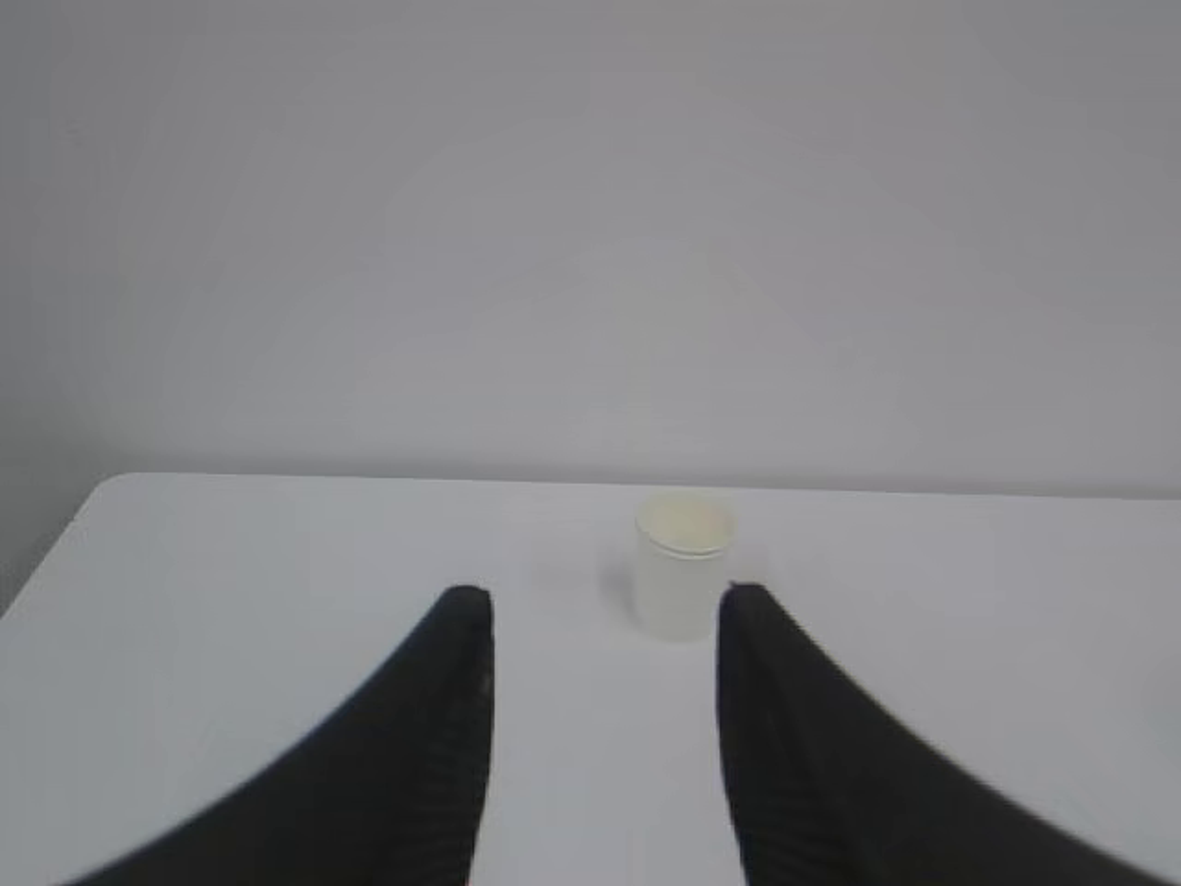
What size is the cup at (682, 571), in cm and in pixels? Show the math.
Real span ~ 9.9 cm
Endpoints: (679, 639), (687, 493)
Span in pixels = sqrt((687 - 679)**2 + (639 - 493)**2) = 146 px
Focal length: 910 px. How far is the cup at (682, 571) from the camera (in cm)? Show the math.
Depth = focal length * real span / span in pixels = 910 * 9.9 / 146 = 61.7 cm
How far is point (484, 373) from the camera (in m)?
0.749
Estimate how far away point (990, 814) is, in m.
0.070
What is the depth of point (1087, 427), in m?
0.810
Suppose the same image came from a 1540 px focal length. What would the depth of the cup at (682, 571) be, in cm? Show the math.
Depth = focal length * real span / span in pixels = 1540 * 9.9 / 146 = 104.4 cm
